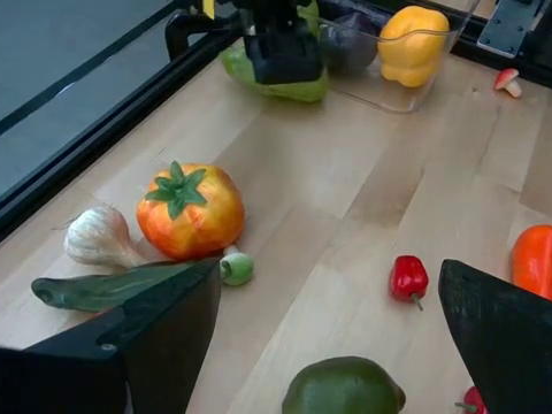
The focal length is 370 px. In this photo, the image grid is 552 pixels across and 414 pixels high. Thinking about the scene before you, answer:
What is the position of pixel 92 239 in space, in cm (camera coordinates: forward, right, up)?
(28.8, -13.7, -2.5)

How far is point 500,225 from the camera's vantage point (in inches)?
13.07

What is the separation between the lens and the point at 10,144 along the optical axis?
5.080 feet

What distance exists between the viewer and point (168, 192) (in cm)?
28.2

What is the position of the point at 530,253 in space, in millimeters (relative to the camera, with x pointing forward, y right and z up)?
(285, 206, -38)

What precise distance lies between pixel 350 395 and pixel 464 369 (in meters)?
0.107

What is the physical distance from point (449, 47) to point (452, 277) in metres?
0.391

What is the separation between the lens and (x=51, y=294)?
27.6cm

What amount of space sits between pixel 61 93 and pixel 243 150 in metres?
1.675

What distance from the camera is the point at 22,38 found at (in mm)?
1946

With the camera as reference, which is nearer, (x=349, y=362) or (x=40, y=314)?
(x=349, y=362)

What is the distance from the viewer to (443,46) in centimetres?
39.0

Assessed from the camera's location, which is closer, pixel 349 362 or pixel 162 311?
pixel 162 311

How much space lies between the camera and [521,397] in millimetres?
69

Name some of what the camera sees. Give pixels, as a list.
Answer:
- clear bin (383,93)

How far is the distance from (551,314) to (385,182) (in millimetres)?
305

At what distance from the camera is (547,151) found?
0.384m

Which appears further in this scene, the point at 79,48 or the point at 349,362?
the point at 79,48
